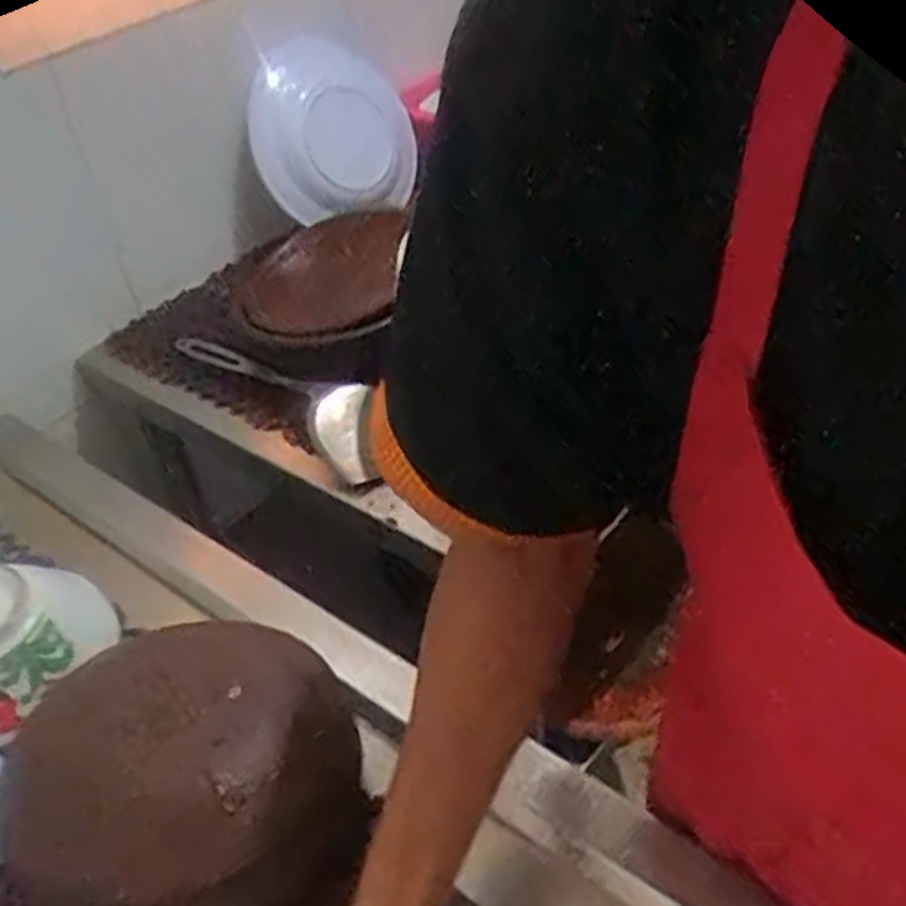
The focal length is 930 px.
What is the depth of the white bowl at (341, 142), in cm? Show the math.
Opposite edges: (308, 34), (308, 226)
Real size ≈ 23.6 cm
Size in the image = 226 - 34 = 192 px
Distance = focal length × real size / size in the image = 930 × 23.6 / 192 = 114.3 cm
